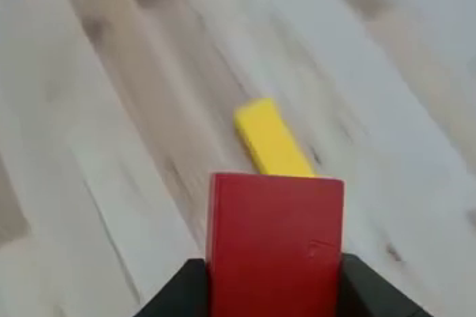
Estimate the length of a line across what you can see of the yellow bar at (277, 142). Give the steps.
Real size ≈ 2.9 cm
Edge pixels: (252, 157), (293, 133)
Size in pixels = sqrt((293 - 252)^2 + (157 - 133)^2) = 48 px
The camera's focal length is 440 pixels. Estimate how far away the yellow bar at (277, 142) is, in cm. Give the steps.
Depth = focal length * real size / size in pixels = 440 * 2.9 / 48 = 26.6 cm
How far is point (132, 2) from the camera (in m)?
0.326
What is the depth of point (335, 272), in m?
0.094
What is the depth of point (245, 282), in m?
0.092
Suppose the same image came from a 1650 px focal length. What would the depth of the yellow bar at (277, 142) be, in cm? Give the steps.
Depth = focal length * real size / size in pixels = 1650 * 2.9 / 48 = 99.7 cm
